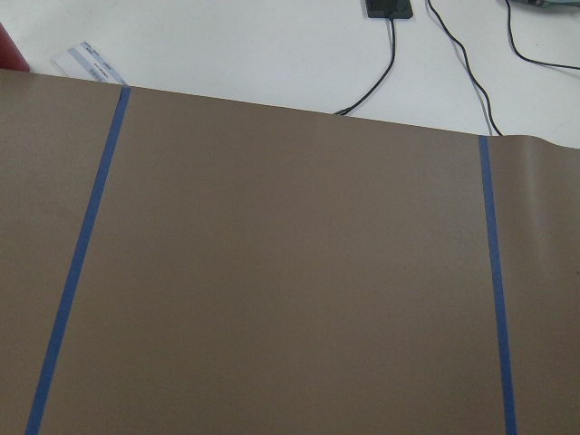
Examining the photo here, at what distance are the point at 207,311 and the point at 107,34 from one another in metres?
0.451

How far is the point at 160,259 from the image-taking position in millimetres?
392

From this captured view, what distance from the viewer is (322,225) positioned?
42.2cm

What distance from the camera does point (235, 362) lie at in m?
0.367

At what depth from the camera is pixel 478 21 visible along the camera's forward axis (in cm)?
70.4

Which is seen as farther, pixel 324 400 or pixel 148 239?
pixel 148 239

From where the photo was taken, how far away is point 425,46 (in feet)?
2.192

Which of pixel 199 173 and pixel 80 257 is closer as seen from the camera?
pixel 80 257

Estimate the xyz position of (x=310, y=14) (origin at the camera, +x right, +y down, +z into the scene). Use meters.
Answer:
(0.032, -0.324, 0.664)

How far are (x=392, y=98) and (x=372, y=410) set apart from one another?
43.6 centimetres

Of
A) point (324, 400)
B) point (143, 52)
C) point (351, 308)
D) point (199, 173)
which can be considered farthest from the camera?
point (143, 52)

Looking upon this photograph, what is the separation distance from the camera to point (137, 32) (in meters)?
0.609

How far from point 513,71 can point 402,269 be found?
1.501ft

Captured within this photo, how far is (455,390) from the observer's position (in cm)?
38.0

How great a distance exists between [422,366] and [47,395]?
0.322 m

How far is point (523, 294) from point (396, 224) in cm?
14.3

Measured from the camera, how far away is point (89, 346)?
358mm

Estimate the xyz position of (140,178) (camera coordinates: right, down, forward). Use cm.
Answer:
(-14.8, -4.0, 41.7)

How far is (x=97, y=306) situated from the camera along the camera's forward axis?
370mm

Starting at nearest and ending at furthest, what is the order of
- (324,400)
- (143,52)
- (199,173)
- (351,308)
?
1. (324,400)
2. (351,308)
3. (199,173)
4. (143,52)

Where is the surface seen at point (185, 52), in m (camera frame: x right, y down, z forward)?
(-0.151, -0.241, 0.607)

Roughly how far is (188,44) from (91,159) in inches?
11.00
